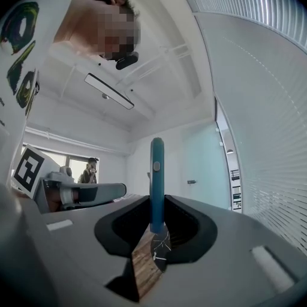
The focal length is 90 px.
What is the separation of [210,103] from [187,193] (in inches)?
90.10

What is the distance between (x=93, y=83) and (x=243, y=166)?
270.2 centimetres

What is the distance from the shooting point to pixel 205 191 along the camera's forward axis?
1773mm

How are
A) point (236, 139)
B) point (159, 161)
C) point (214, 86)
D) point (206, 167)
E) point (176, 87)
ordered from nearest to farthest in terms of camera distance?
point (159, 161) < point (236, 139) < point (214, 86) < point (206, 167) < point (176, 87)

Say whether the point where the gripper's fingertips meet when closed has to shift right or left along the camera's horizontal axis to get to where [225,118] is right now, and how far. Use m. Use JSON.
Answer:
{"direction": "right", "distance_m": 1.006}

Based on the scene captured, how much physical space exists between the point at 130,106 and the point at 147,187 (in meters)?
2.324

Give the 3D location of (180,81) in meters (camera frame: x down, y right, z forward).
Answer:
(-1.991, 0.713, 2.032)

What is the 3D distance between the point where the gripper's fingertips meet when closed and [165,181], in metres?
2.388

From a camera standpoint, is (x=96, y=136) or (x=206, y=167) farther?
(x=96, y=136)

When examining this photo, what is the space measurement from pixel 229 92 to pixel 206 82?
1010mm

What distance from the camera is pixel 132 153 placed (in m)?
3.324

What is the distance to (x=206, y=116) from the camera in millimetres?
2113

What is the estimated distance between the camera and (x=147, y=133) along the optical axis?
311.7 cm

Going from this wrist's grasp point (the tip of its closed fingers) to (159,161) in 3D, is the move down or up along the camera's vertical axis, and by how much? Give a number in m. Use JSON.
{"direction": "up", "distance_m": 0.041}

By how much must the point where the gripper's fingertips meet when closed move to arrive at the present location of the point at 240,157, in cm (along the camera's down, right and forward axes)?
(0.1, 99.9, 67.0)

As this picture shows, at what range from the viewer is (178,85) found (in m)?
2.179

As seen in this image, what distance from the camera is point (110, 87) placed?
1.516 m

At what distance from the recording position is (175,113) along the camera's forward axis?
2.691 m

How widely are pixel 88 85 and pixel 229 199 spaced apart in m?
4.447

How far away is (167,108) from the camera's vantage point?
2.916 metres

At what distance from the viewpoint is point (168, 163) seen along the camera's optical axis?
242.3cm

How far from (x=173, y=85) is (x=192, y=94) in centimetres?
71.2

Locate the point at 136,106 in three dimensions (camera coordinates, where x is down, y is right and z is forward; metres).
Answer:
(-1.428, -0.546, 2.507)

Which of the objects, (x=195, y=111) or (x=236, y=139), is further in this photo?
(x=195, y=111)

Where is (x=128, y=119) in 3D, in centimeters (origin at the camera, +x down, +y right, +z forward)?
(-130.1, -97.1, 331.3)

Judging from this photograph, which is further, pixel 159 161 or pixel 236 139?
pixel 236 139

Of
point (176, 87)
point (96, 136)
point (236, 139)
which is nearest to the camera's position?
point (236, 139)
